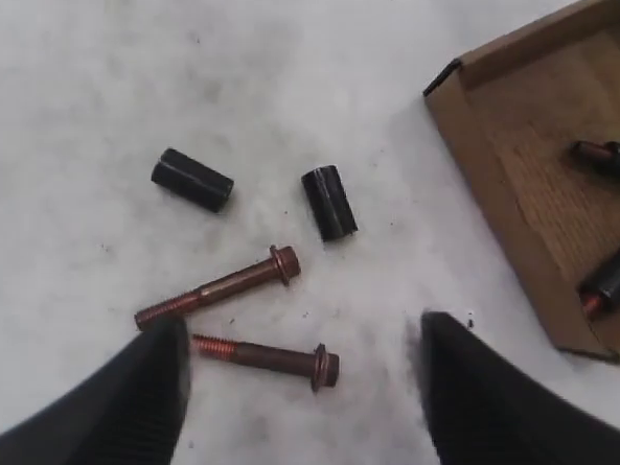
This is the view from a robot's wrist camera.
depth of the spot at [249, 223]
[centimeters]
The spot at [249, 223] sits about 24.5 cm away.
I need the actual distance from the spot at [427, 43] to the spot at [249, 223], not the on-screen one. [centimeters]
Looks like 14.2 cm.
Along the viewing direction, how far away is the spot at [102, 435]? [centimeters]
Maybe 7.3 cm.
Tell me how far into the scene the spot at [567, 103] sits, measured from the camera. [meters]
I'd say 0.291 m.
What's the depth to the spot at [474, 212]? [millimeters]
It's about 270 mm away.
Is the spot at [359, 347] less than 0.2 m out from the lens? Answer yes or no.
no
